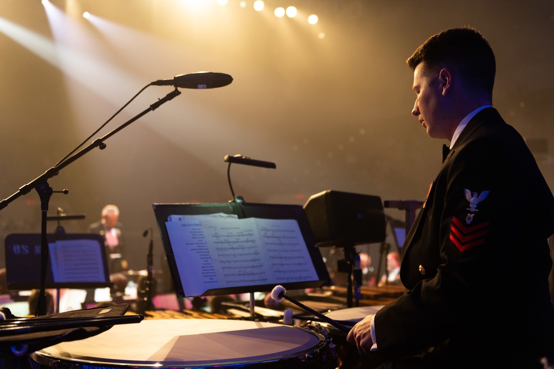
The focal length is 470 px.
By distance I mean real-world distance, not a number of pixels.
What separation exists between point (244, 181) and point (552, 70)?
9.25m

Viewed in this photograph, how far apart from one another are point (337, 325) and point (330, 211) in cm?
124

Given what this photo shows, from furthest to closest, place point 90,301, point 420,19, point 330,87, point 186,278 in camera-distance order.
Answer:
point 330,87 → point 420,19 → point 90,301 → point 186,278

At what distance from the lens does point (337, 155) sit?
13.3 metres

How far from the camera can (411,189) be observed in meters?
12.0

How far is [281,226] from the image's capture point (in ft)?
7.78

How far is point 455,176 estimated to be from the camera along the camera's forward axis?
4.42ft

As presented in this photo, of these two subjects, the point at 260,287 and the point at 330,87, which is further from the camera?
the point at 330,87

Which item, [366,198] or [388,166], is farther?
[388,166]

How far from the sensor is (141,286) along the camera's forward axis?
18.1ft

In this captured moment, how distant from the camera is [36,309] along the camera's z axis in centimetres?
217

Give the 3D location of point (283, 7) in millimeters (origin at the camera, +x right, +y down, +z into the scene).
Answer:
(118, -3283, 8758)

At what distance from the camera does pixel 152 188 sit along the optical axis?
554 inches

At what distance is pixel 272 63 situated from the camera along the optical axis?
32.9ft

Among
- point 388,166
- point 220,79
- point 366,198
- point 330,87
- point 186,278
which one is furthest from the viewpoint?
point 388,166

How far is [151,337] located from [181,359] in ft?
1.27

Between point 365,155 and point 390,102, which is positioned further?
point 365,155

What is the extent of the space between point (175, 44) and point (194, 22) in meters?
0.63

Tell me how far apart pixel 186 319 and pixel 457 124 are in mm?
1399

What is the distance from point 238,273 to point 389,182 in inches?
433

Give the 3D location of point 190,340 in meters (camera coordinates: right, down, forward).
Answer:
(-0.30, 0.54, 1.63)

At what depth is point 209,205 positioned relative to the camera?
2.26 m

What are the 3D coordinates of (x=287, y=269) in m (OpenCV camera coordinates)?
(0.05, 0.41, 2.26)
